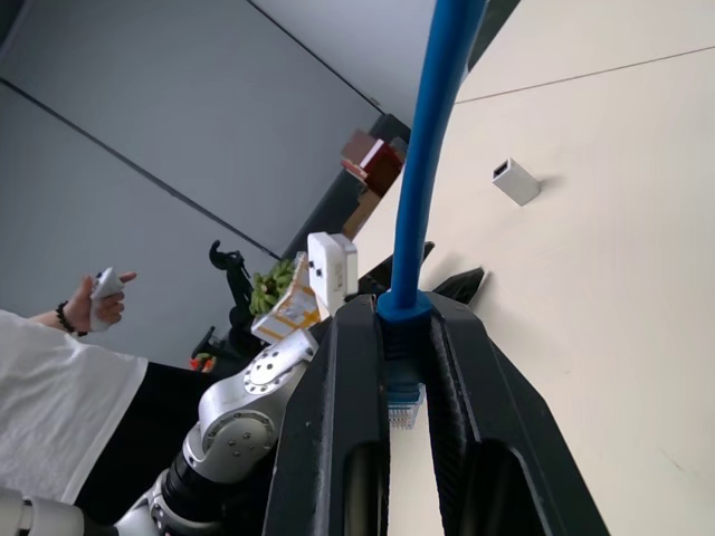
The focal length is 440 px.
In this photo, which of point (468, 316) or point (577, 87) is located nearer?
point (468, 316)

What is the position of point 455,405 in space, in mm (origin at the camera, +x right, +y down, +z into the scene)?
(15, 20, 64)

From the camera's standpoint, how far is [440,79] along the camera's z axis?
0.064 metres

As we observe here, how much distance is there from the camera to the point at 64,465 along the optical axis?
76.7 centimetres

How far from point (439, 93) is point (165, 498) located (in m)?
0.349

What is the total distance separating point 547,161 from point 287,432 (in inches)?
14.33

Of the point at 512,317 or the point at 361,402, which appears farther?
the point at 512,317

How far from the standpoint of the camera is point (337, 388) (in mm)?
64

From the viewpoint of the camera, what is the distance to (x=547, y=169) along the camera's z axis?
0.357 metres

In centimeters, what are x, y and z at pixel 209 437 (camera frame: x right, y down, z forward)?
(-9.7, 11.4, 29.6)

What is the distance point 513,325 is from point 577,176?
124 millimetres

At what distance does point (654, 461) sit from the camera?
0.180m

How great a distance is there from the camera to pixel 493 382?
6.6cm

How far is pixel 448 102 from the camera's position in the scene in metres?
0.065

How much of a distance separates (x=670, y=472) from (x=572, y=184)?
20.8cm

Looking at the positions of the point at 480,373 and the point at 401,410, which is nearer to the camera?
the point at 480,373

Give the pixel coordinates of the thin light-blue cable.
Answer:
(430, 180)

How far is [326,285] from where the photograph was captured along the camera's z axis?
32.5cm
